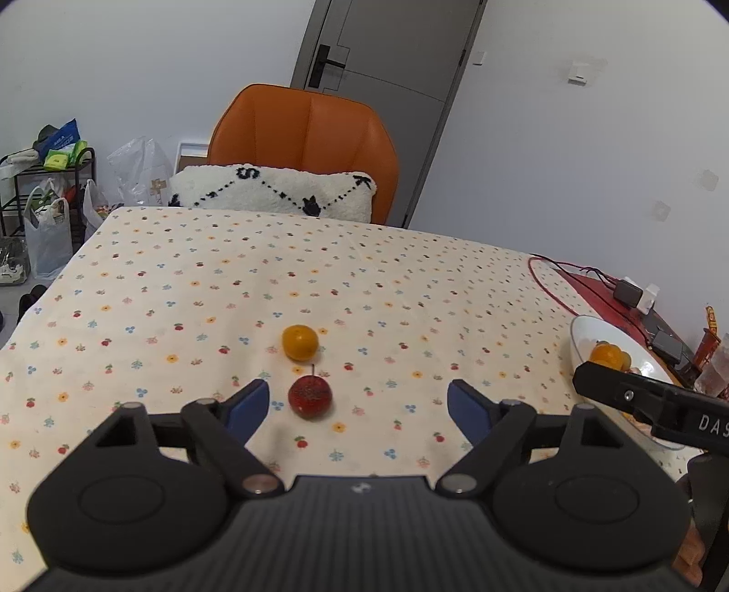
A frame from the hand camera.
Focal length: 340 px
measured depth of point (292, 396):
18.7 cm
depth of the grey door seen at (387, 82):
148.9 cm
Distance (the grey door seen at (387, 82), the white cushion seen at (274, 189)):
127.6 cm
camera depth of the table seen at (182, 283):
25.7 cm
camera-nearest of point (443, 369) and point (410, 209):
point (443, 369)
